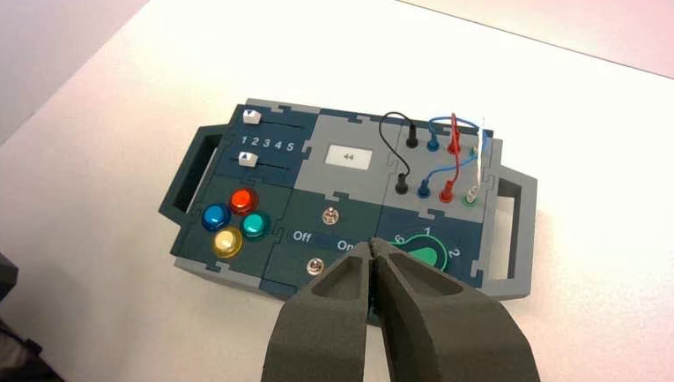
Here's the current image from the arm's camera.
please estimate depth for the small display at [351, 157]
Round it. It's roughly 0.41m from the lens.
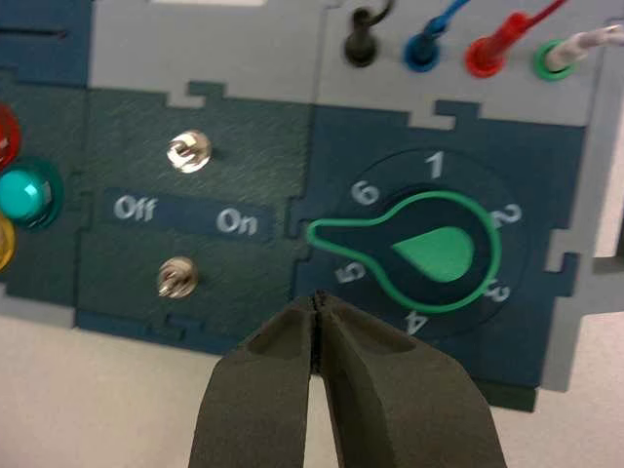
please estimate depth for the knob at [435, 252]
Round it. It's roughly 0.14m from the lens.
